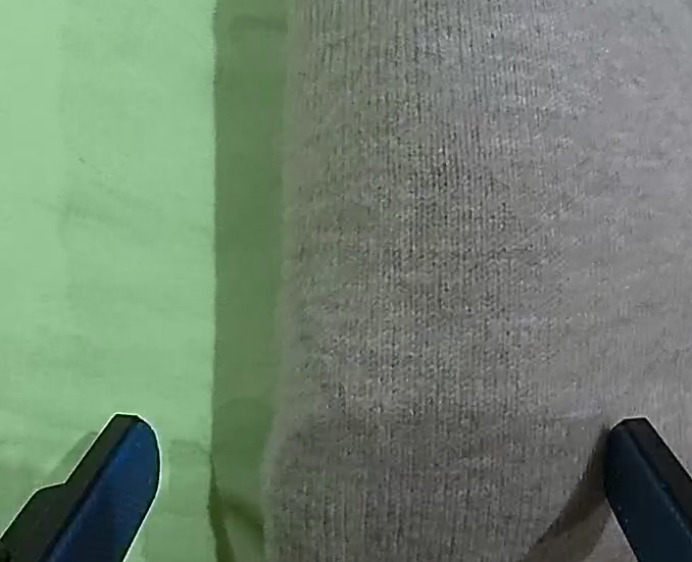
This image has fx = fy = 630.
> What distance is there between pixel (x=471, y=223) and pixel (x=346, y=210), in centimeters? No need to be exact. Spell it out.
two centimetres
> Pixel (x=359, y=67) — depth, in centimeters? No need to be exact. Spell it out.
eleven centimetres
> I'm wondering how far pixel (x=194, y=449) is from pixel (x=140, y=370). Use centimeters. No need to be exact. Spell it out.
two centimetres
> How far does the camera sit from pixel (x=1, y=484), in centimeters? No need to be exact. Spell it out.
ten centimetres
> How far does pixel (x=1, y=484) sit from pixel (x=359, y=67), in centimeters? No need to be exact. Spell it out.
ten centimetres
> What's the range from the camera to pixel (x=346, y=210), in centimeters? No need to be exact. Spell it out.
ten centimetres
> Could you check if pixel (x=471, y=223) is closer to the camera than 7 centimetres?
no
